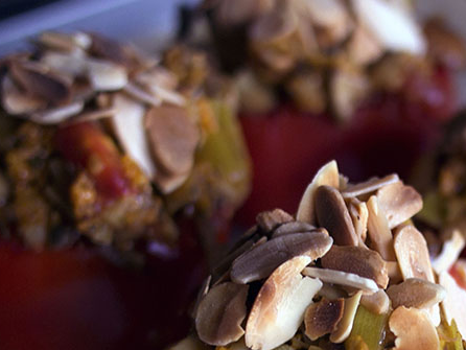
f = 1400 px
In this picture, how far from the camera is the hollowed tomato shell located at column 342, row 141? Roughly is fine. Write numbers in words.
Thirty-eight centimetres
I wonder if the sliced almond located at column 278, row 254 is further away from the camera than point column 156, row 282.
Nope
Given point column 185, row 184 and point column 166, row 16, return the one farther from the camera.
Point column 166, row 16
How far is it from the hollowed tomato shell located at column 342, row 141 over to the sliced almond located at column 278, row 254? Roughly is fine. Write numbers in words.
Eleven centimetres
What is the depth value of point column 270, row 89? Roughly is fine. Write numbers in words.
Thirty-eight centimetres
